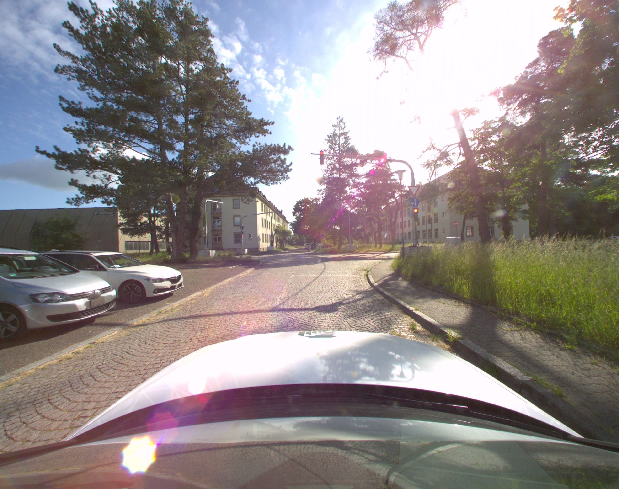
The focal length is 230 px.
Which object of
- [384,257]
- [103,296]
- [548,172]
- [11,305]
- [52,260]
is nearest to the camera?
[11,305]

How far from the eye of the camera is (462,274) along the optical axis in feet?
20.0

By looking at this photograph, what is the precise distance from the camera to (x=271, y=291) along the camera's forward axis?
7493 mm

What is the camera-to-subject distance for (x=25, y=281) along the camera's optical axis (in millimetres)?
4334

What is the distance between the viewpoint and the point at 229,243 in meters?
47.5

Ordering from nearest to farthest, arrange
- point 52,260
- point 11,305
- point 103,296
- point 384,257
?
point 11,305 < point 103,296 < point 52,260 < point 384,257

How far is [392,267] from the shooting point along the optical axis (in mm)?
12805

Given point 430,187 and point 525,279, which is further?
point 430,187

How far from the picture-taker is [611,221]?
224ft

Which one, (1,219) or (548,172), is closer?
(548,172)

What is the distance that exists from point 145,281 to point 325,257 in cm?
1938

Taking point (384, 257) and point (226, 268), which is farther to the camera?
point (384, 257)

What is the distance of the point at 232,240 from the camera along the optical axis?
156ft

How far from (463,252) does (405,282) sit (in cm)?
210

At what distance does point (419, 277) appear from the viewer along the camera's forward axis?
766cm

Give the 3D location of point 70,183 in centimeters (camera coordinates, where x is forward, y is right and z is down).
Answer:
(1285, -1353, -324)

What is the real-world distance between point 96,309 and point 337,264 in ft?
43.7

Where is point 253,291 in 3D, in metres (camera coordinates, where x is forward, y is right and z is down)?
(7.85, -2.03, 1.60)

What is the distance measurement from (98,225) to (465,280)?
63332 millimetres

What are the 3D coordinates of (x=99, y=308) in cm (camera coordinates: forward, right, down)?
(485, -449, 134)

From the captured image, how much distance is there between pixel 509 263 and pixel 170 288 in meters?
9.11

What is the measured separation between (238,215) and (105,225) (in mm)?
27231

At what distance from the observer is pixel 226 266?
16.9 m
